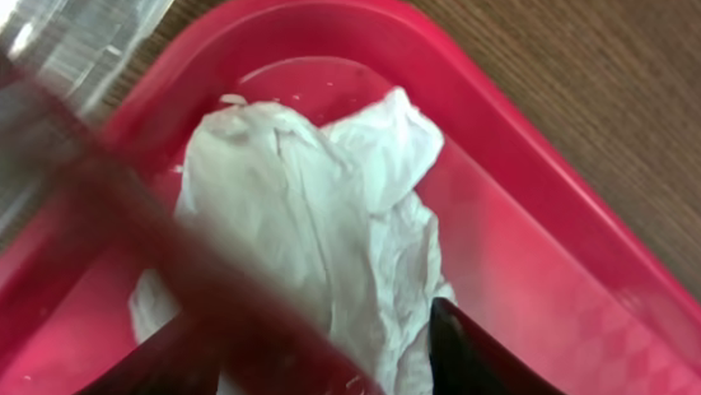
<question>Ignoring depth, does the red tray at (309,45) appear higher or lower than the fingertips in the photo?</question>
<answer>higher</answer>
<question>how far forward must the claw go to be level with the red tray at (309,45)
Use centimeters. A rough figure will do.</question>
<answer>4 centimeters</answer>
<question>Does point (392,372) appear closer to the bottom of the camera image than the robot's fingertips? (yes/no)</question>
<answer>yes</answer>
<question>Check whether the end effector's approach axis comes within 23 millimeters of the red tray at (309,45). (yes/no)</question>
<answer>no</answer>
